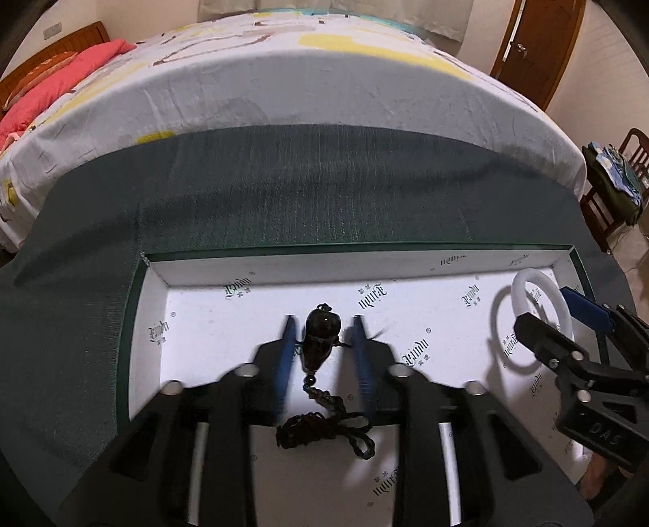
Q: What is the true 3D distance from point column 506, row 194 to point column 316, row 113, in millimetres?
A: 246
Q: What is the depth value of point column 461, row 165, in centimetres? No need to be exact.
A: 25
